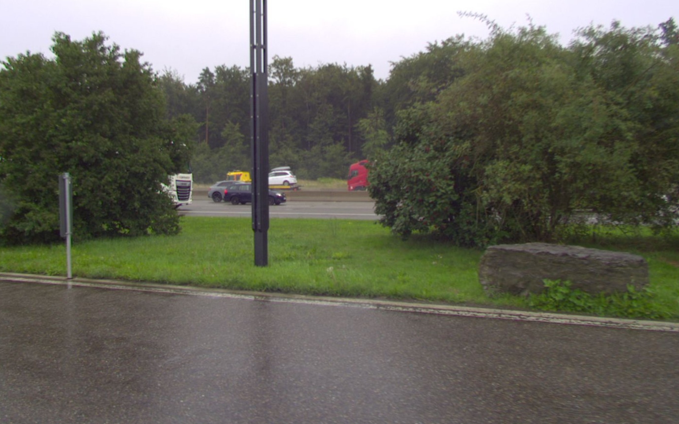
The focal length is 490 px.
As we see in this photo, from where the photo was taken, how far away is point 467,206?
33.9 feet

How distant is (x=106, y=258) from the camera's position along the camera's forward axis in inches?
345

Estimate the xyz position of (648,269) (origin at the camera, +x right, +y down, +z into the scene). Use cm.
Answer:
(326, 59, 566)

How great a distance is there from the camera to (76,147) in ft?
35.0

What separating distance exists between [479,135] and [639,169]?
2726 millimetres

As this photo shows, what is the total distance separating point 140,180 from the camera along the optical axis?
12.3m

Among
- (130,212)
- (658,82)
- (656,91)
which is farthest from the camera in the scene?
(130,212)

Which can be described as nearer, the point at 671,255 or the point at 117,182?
the point at 671,255

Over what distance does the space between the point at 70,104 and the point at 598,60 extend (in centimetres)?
1131

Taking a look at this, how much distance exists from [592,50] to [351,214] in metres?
15.2

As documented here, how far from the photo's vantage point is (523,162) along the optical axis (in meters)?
8.42

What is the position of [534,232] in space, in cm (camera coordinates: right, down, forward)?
(381, 38, 1021)

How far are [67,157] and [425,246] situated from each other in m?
8.80

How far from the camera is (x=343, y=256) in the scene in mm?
9365

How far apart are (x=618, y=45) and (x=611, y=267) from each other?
508 centimetres

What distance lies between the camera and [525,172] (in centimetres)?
830

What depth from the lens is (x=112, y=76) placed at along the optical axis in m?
12.0

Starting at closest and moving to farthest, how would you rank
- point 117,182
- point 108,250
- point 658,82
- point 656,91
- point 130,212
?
point 656,91, point 658,82, point 108,250, point 117,182, point 130,212

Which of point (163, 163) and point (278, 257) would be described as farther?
point (163, 163)

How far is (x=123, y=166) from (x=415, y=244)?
7189 millimetres

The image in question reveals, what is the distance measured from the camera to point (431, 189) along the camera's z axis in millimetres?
9061

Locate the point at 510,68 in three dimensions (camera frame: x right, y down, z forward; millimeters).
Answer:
(2913, -2417, 8682)
